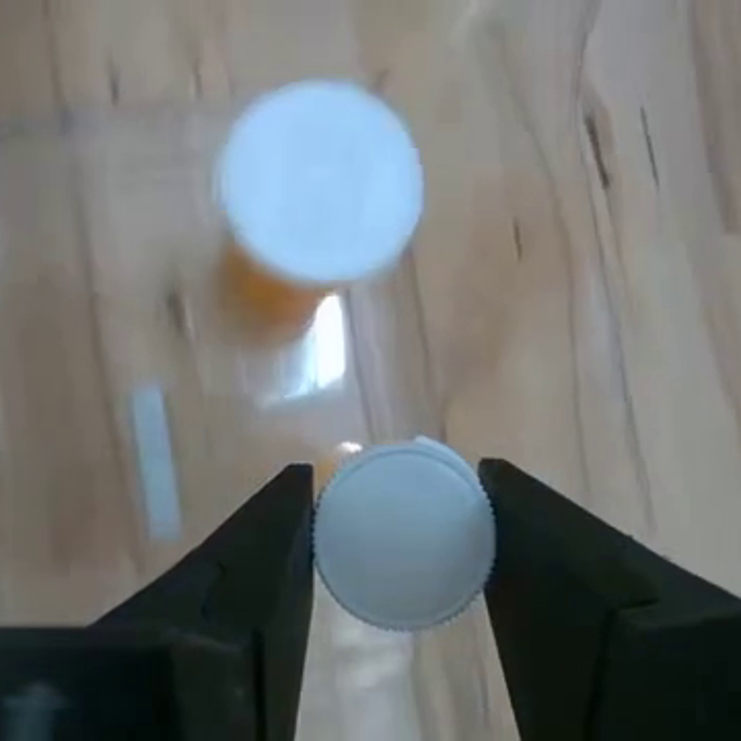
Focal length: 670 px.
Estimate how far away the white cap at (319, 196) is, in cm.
14.8
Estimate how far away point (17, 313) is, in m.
0.204
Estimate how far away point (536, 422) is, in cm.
23.3
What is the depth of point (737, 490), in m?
0.246
